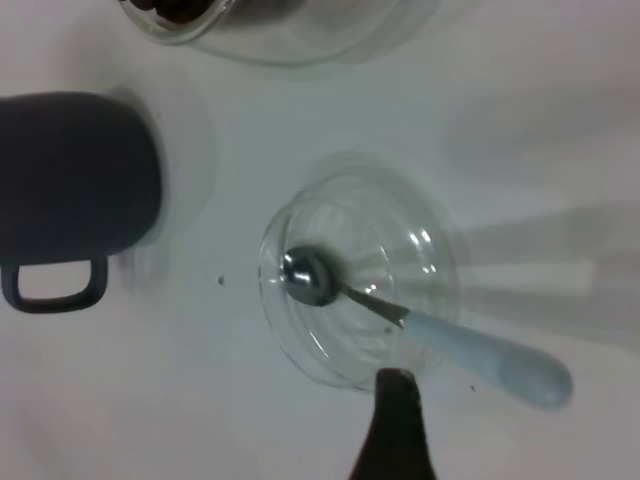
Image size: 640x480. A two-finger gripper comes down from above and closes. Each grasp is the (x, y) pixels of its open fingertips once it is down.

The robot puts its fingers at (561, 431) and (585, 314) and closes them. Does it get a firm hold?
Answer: No

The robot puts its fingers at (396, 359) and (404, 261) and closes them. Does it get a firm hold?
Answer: Yes

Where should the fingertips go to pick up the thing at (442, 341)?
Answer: [[394, 345], [404, 273]]

